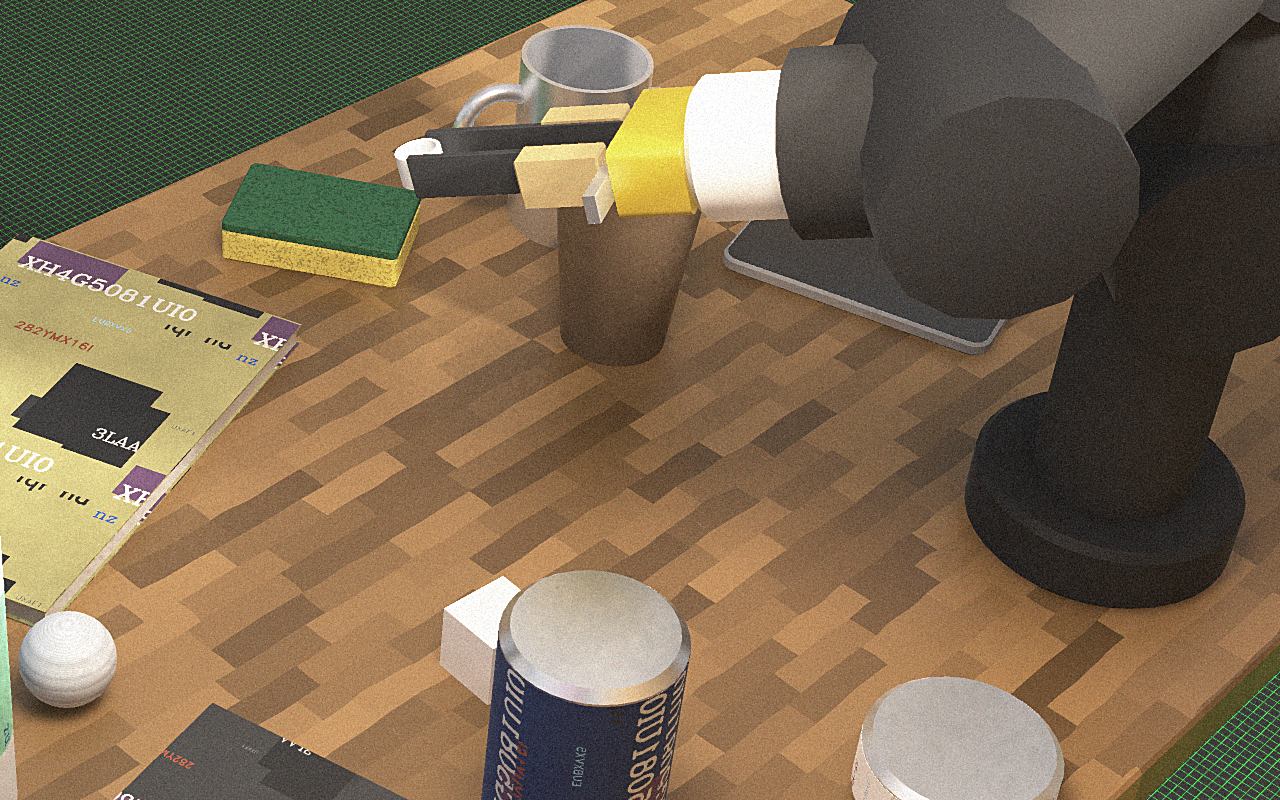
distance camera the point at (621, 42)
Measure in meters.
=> Approximately 1.315m
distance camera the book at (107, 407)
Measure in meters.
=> Approximately 1.156m
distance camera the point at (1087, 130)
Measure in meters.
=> Approximately 0.879m
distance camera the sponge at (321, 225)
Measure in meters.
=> Approximately 1.273m
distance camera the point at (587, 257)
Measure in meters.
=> Approximately 1.202m
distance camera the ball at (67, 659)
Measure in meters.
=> Approximately 0.992m
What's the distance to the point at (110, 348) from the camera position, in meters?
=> Approximately 1.192m
